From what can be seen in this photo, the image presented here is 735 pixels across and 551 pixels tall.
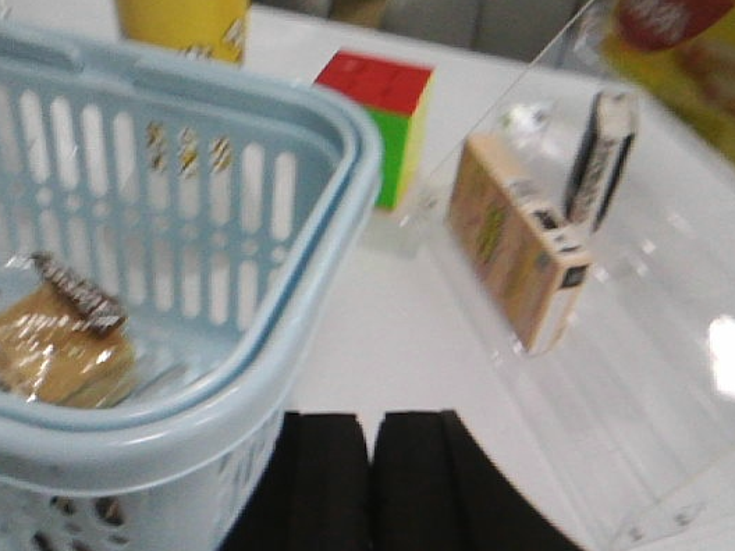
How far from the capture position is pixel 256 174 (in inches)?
15.25

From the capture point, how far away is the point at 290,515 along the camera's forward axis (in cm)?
8.6

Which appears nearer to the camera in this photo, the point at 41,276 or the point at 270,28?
the point at 41,276

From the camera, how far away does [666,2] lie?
1.438ft

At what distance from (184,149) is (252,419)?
21.0cm

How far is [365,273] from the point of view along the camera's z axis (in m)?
0.538

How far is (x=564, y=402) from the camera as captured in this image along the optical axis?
1.509 feet

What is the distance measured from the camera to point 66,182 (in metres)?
0.408

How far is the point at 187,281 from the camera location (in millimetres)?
431

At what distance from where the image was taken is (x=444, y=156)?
66.9 cm

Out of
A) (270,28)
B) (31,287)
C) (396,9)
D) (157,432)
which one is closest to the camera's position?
(157,432)

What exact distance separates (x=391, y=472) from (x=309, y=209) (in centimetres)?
28.1

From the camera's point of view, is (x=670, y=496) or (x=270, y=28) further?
(x=270, y=28)

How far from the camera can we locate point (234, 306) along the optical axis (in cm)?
43.1

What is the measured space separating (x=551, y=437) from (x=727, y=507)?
105 millimetres

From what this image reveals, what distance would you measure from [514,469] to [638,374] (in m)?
0.130

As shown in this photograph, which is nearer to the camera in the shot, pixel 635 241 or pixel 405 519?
pixel 405 519

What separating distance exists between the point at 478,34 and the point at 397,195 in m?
0.508

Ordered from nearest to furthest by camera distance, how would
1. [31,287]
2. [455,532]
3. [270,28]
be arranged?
[455,532]
[31,287]
[270,28]

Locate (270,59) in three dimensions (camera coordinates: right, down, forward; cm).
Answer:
(-11.0, -24.7, 78.4)

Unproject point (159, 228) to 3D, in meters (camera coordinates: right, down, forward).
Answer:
(-0.125, -0.028, 0.410)

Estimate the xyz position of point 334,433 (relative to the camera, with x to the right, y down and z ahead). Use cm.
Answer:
(-0.5, 2.4, 10.6)

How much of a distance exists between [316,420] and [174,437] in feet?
0.325
